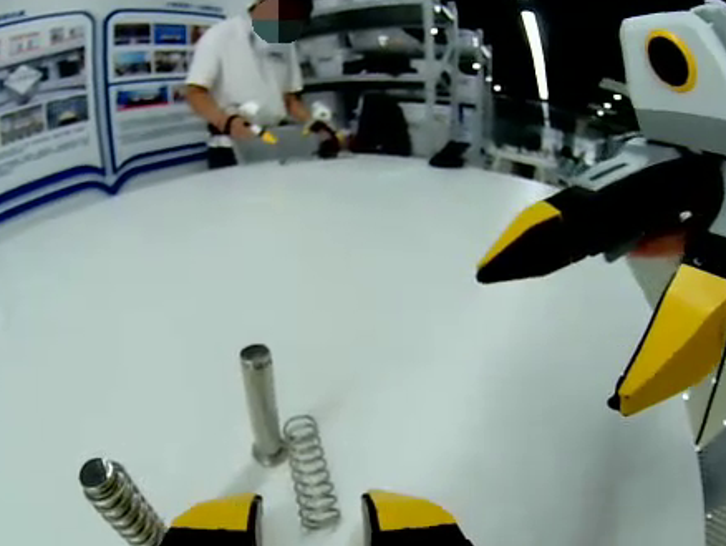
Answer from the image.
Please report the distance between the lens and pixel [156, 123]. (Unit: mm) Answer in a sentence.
That's 1866 millimetres.
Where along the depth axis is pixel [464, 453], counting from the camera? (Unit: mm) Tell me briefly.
Around 147 millimetres.
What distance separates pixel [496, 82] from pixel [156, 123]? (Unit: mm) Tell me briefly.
Roughly 4594 millimetres.
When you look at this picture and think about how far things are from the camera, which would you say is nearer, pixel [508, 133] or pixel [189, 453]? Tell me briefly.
Pixel [189, 453], it seems.
